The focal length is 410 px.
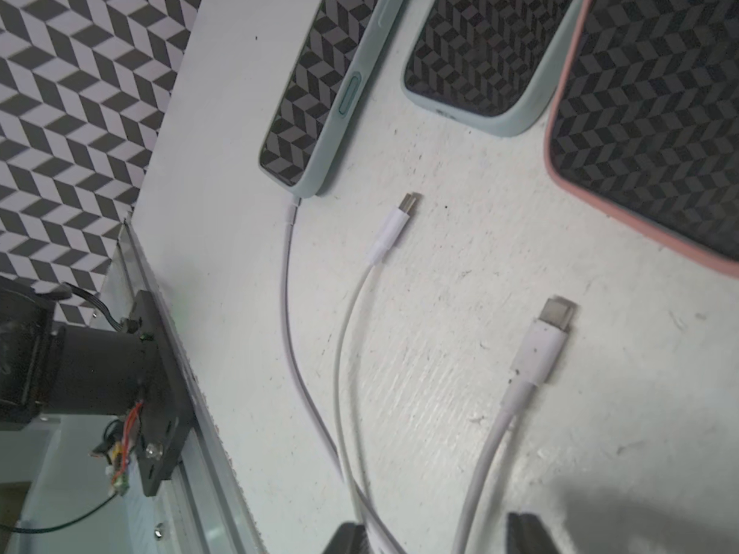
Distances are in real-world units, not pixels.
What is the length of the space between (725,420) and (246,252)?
24.5 centimetres

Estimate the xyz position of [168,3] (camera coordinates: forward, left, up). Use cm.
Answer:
(48.1, 22.4, 28.5)

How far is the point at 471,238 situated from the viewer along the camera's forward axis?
0.465 feet

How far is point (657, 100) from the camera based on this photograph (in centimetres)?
8.7

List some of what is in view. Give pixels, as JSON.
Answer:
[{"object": "cable", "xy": [296, 202]}]

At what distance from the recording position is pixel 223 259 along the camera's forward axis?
0.287m

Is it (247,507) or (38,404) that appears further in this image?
(38,404)

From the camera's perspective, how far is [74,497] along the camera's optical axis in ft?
1.397

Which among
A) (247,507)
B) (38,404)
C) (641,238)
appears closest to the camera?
(641,238)

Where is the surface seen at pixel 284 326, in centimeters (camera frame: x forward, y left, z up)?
(21.5, 4.4, -2.5)

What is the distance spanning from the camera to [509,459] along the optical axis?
115mm

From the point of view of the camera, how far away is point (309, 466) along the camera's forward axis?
0.178 metres

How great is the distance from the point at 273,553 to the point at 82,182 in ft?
1.628

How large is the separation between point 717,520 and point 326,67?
0.218 metres

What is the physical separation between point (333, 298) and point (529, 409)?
0.104m

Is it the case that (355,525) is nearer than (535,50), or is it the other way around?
(355,525)

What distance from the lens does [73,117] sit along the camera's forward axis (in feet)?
1.577

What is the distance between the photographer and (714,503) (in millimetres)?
81
